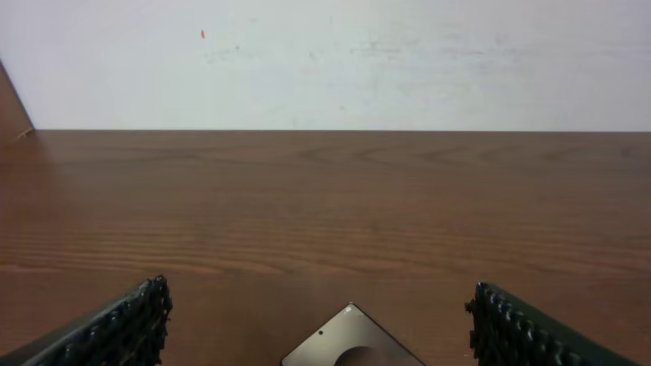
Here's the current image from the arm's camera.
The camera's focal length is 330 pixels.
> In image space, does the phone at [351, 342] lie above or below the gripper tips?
Below
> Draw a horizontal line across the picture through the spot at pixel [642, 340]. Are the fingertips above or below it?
Above
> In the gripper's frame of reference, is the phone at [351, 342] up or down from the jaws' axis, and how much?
5.7 inches down
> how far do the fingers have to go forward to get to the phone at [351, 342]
3.9 inches
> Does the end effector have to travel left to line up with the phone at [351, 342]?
Nope
